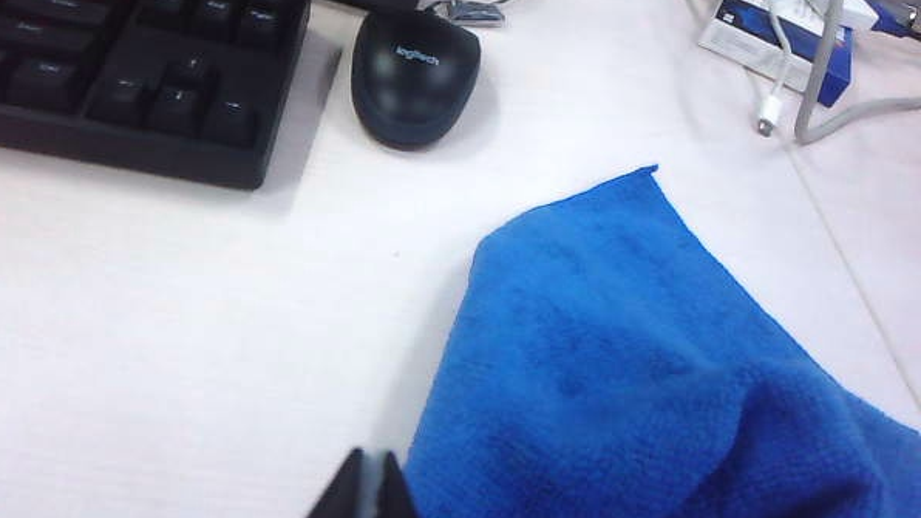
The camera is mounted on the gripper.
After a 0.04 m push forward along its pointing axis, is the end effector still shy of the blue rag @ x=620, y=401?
yes
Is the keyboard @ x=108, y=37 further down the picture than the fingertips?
No.
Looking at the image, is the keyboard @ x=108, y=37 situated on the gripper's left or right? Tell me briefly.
My answer: left.
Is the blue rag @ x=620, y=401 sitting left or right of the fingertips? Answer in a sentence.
The answer is right.
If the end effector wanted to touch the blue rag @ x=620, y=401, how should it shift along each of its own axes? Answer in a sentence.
The gripper should go 0.056 m right, 0.062 m down and 0.069 m forward.
